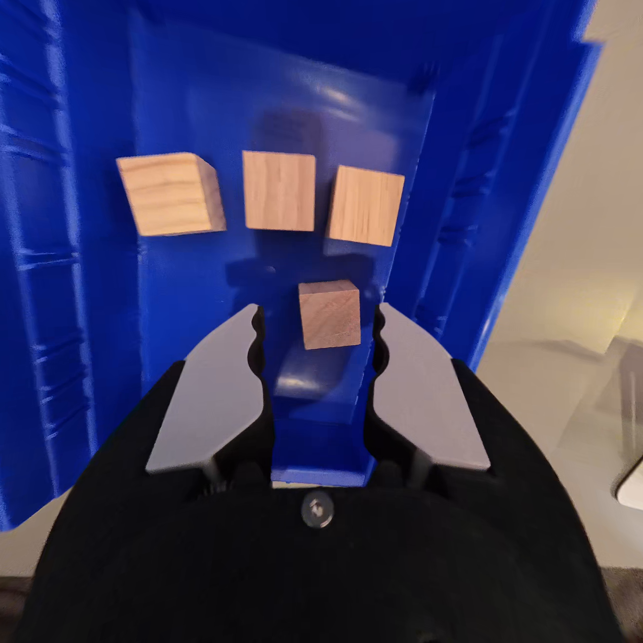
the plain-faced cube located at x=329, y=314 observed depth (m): 0.175
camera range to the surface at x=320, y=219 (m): 0.192
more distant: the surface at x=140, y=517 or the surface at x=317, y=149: surface at x=317, y=149
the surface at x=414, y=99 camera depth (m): 0.174
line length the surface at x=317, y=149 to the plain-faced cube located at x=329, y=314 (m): 0.109
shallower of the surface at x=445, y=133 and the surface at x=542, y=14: surface at x=542, y=14
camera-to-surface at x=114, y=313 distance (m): 0.177
